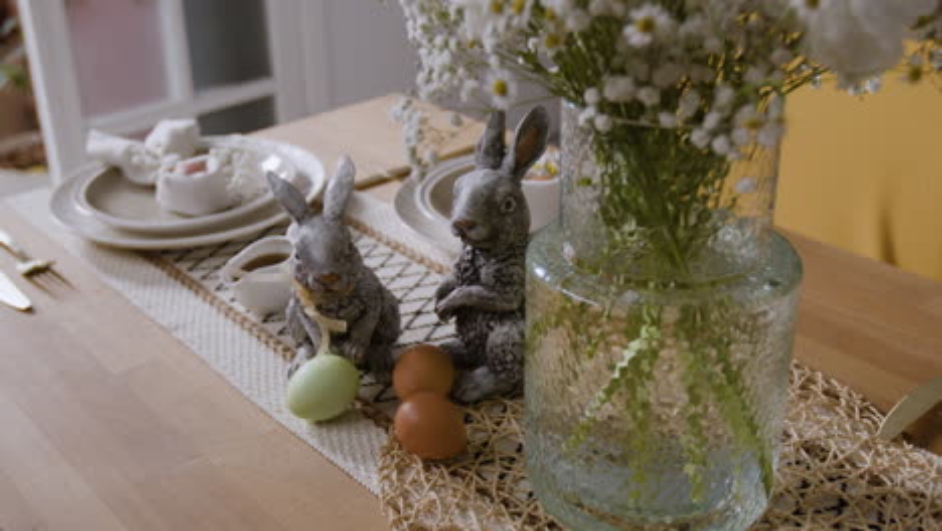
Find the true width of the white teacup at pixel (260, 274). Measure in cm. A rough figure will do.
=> 6 centimeters
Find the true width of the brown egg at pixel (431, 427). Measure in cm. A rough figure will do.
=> 4 centimeters
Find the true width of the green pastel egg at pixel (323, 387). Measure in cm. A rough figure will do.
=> 4 centimeters
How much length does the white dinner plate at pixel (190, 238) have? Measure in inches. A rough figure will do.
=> 10 inches
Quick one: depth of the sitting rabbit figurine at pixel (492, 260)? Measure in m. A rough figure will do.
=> 1.13 meters
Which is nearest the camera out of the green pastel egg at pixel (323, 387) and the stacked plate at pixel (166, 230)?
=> The green pastel egg
